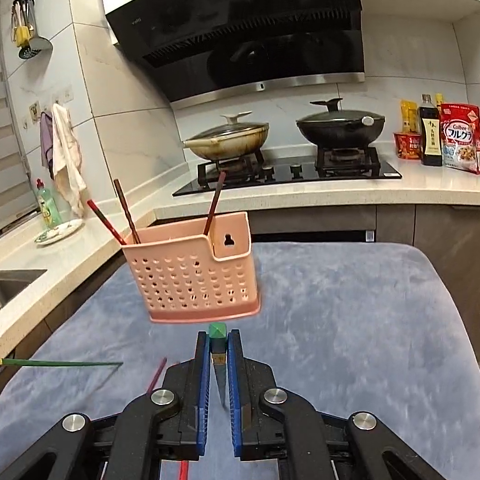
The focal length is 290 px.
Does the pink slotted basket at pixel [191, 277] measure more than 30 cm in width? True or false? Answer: false
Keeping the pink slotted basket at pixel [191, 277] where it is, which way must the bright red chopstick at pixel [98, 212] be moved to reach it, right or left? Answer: right
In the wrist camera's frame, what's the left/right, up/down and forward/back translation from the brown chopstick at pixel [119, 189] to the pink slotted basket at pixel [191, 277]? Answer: 12.3 cm right, then 14.2 cm down, then 2.6 cm back
